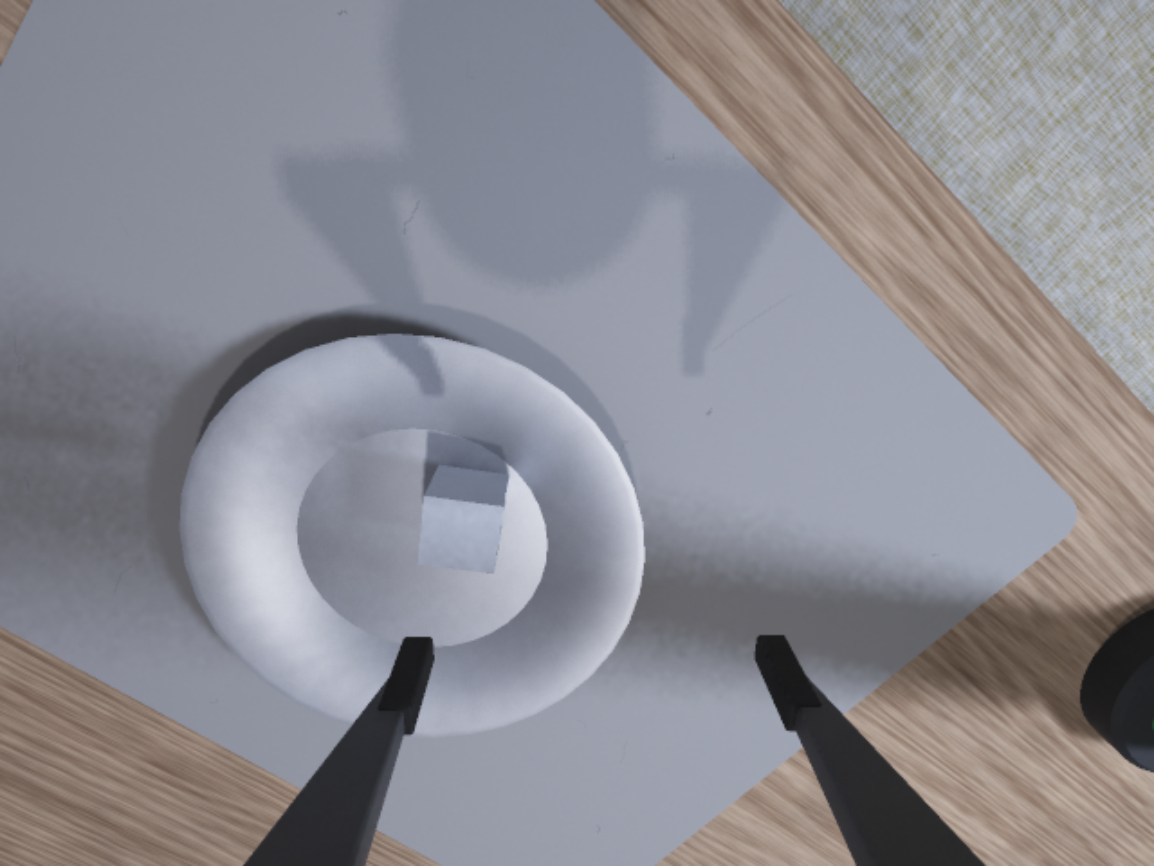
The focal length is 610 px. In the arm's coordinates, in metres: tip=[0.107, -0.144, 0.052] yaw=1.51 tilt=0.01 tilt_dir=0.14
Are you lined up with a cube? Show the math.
Cube: at (462, 518)
Where the gripper would land: (583, 500)
Gap right in the picture ≈ -0.045 m
Gap up in the picture ≈ 0.003 m
Picture right, in the arm's axes = (cos(yaw), sin(yaw)) = (cos(1.51), sin(1.51)) = (0.061, 0.998)
Picture up, in the arm's axes = (-sin(yaw), cos(yaw)) = (-0.998, 0.061)
Move = gap right × picture right + gap up × picture up = -0.045 × (0.061, 0.998) + 0.003 × (-0.998, 0.061) = (-0.006, -0.045) m
Target = tip + move = (0.107, -0.144) + (-0.006, -0.045) = (0.101, -0.189) m
Distance to move = √((-0.006)² + (-0.045)²) = 0.045 m
Lined up (within 0.02 m)? 0.045 ≥ 0.02, so no
